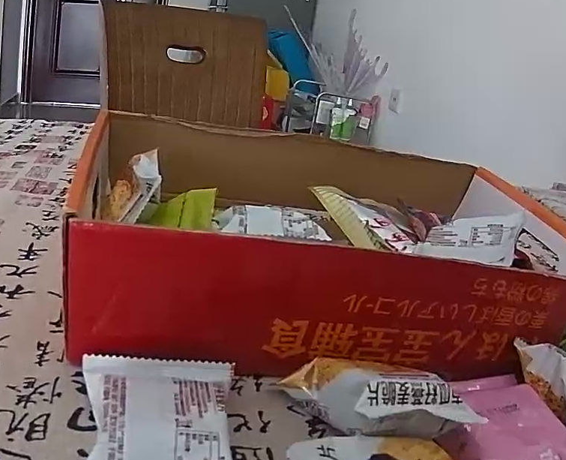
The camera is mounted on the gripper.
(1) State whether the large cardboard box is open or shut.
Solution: The cardboard box is open, with snack packets visible inside.
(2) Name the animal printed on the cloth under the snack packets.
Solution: No animal; it has written characters.
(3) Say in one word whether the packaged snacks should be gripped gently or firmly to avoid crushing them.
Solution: Gently
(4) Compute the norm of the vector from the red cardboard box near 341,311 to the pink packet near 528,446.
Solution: 10.2 cm.
